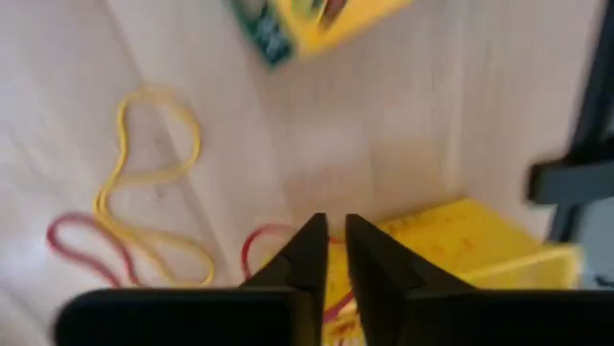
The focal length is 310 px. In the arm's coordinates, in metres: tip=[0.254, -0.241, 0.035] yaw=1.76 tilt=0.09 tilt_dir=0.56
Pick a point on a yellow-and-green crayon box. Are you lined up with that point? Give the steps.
Yellow-and-green crayon box: pixel (293, 28)
Where the gripper would land: (326, 170)
Gap right in the picture ≈ -0.014 m
Gap up in the picture ≈ 0.064 m
Picture right, in the arm's axes = (cos(yaw), sin(yaw)) = (cos(1.76), sin(1.76)) = (-0.188, 0.982)
Picture up, in the arm's axes = (-sin(yaw), cos(yaw)) = (-0.982, -0.188)
Move = gap right × picture right + gap up × picture up = -0.014 × (-0.188, 0.982) + 0.064 × (-0.982, -0.188) = (-0.060, -0.026) m
New position = tip + move = (0.254, -0.241) + (-0.060, -0.026) = (0.194, -0.267) m
Length of the move = √((-0.060)² + (-0.026)²) = 0.065 m
Lined up (within 0.02 m)? 0.065 ≥ 0.02, so no
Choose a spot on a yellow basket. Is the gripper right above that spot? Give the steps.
Yellow basket: pixel (478, 246)
Where the gripper would land: (326, 170)
Gap right in the picture ≈ 0.064 m
Gap up in the picture ≈ -0.021 m
Picture right, in the arm's axes = (cos(yaw), sin(yaw)) = (cos(1.76), sin(1.76)) = (-0.188, 0.982)
Picture up, in the arm's axes = (-sin(yaw), cos(yaw)) = (-0.982, -0.188)
Move = gap right × picture right + gap up × picture up = 0.064 × (-0.188, 0.982) + (-0.021) × (-0.982, -0.188) = (0.009, 0.067) m
New position = tip + move = (0.254, -0.241) + (0.009, 0.067) = (0.263, -0.174) m
Length of the move = √(0.009² + 0.067²) = 0.068 m
Lined up (within 0.02 m)? 0.068 ≥ 0.02, so no
